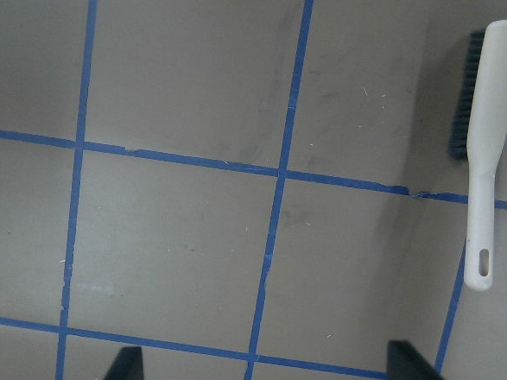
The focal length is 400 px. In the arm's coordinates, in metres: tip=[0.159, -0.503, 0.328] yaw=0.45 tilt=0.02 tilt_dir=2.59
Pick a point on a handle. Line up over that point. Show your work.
Handle: pixel (478, 250)
Where the gripper would land: (248, 233)
Gap right in the image ≈ 0.231 m
Gap up in the image ≈ -0.009 m
Image right, in the arm's axes = (cos(yaw), sin(yaw)) = (cos(0.45), sin(0.45)) = (0.900, 0.435)
Image up, in the arm's axes = (-sin(yaw), cos(yaw)) = (-0.435, 0.900)
Move = gap right · image right + gap up · image up = 0.231 · (0.900, 0.435) + (-0.009) · (-0.435, 0.900) = (0.212, 0.092) m
New position = tip + move = (0.159, -0.503) + (0.212, 0.092) = (0.371, -0.411) m
Distance to move = √(0.212² + 0.092²) = 0.231 m
Already lined up (within 0.02 m)? 0.231 ≥ 0.02, so no
